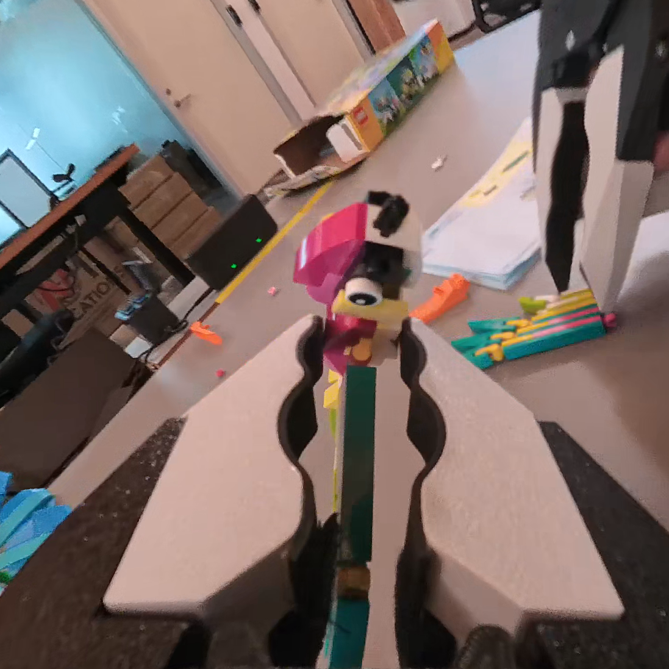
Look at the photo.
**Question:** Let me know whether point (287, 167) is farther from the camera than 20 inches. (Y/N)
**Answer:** Y.

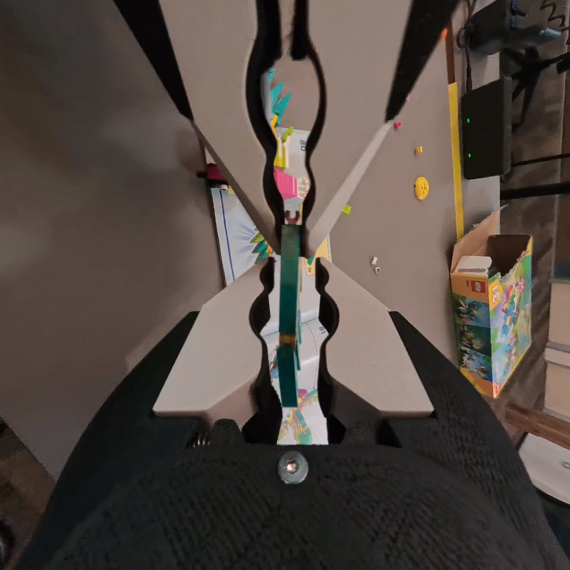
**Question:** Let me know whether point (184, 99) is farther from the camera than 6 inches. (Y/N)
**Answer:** N.

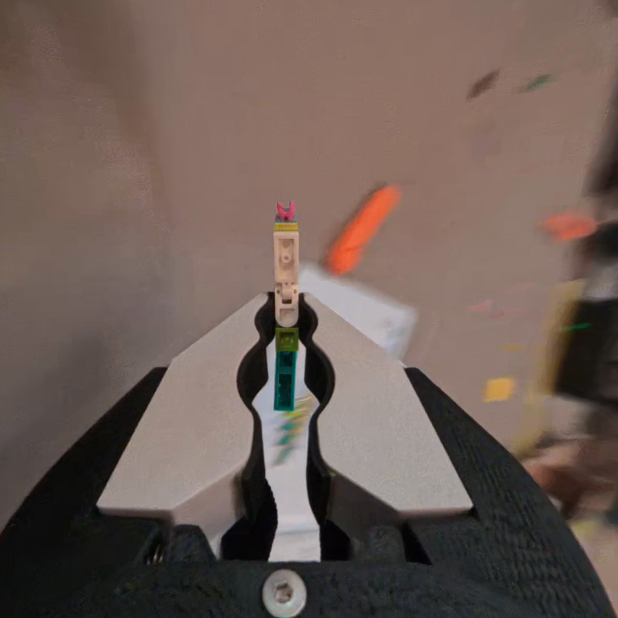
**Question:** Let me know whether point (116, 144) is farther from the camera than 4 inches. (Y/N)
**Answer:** Y.

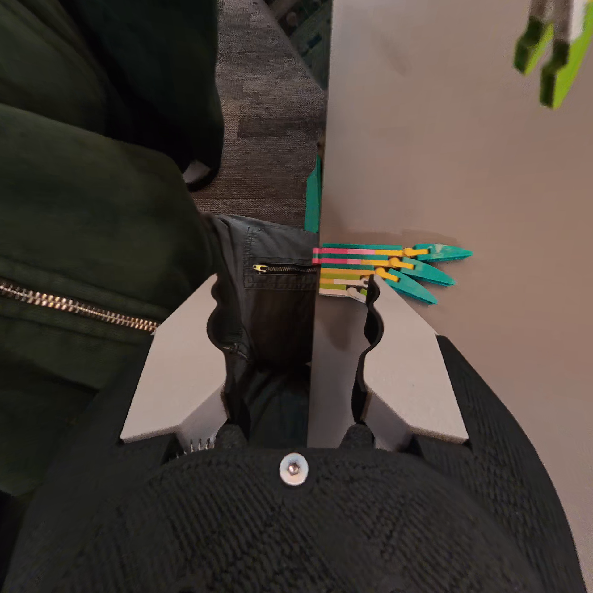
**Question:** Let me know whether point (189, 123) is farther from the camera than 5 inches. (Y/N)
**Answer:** Y.

